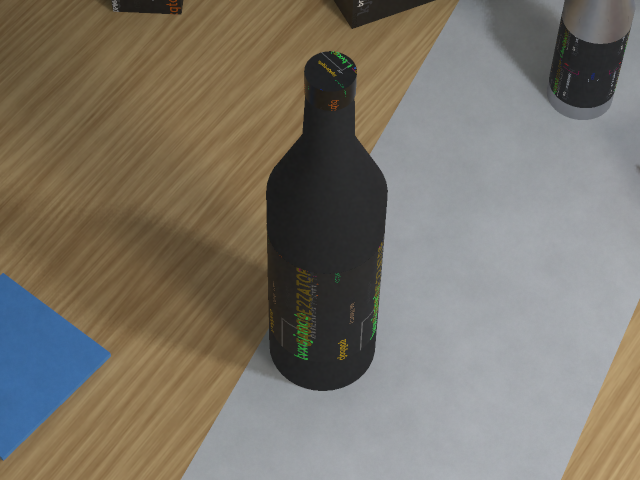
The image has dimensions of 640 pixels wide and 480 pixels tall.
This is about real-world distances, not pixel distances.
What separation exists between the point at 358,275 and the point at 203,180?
0.252 metres

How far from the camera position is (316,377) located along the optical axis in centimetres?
114.4

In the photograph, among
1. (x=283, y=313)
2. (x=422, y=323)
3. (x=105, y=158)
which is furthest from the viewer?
(x=105, y=158)

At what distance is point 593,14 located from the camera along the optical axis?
120.9 cm

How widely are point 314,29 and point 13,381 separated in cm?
39.6

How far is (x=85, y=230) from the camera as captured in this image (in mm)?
1235

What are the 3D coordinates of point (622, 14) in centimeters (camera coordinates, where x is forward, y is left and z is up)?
(121.2, -22.3, 16.6)

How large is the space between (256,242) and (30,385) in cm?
20.0

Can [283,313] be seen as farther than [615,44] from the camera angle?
No

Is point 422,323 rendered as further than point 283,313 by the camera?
Yes

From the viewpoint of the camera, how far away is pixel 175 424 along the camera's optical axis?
1.143m

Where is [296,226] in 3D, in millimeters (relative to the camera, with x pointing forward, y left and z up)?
(1006, 14, 8)

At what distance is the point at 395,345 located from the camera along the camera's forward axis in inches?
46.52

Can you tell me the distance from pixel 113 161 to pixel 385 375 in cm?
27.9

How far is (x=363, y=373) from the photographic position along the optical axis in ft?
3.826

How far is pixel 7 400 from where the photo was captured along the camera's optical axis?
3.763 feet

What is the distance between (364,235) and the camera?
1.015 metres
